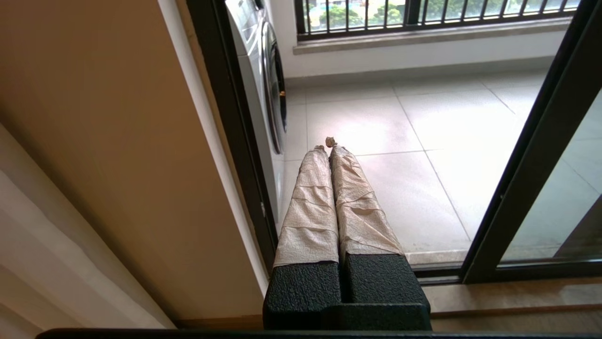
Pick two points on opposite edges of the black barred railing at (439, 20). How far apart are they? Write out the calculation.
Physical span ≈ 160.1 cm
Endpoints: (296, 20), (535, 20)
Span in pixels = 535 − 296 = 239 px
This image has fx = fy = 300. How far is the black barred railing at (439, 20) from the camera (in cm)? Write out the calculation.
Depth = focal length × physical span / span in pixels = 300 × 160.1 / 239 = 201.0 cm
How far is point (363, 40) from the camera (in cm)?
198.4
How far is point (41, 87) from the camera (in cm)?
45.8
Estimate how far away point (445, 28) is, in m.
2.024
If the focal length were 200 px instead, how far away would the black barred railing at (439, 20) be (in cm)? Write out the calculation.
Depth = focal length × physical span / span in pixels = 200 × 160.1 / 239 = 134.0 cm
